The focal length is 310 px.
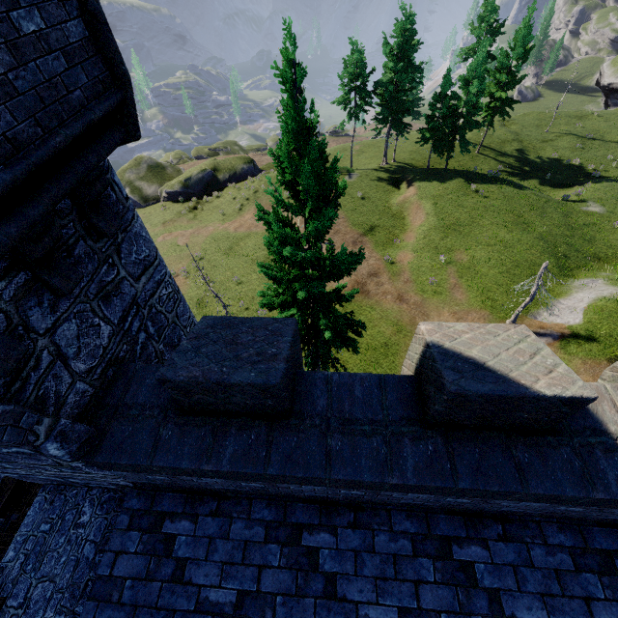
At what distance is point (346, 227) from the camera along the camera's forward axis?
29.2 meters

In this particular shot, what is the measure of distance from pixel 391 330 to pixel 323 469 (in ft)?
56.1

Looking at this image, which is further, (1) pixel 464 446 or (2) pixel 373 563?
(2) pixel 373 563

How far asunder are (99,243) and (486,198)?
3142 centimetres

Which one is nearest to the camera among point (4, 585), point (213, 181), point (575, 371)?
point (4, 585)

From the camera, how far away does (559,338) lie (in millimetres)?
16703

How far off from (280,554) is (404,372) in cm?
317

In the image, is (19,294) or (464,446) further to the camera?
(464,446)

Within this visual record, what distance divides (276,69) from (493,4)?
39.6 meters

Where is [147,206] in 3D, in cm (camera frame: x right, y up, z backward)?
(-2144, 1363, -4097)

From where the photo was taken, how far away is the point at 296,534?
4516 millimetres

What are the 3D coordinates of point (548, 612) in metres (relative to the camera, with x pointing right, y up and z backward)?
(3.01, -3.81, -3.88)

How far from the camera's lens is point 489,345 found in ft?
11.8

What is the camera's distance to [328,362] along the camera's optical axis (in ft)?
40.5

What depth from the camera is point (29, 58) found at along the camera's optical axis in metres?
2.64

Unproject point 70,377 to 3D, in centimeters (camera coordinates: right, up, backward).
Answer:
(-286, -81, -370)

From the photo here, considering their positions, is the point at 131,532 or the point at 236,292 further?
the point at 236,292

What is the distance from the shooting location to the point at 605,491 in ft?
10.6

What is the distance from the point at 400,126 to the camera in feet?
105

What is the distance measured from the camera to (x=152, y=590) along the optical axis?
165 inches

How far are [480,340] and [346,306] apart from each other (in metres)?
18.2

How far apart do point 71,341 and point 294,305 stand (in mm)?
7694

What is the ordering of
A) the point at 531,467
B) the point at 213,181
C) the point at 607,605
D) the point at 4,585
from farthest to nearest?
the point at 213,181 > the point at 4,585 > the point at 607,605 > the point at 531,467
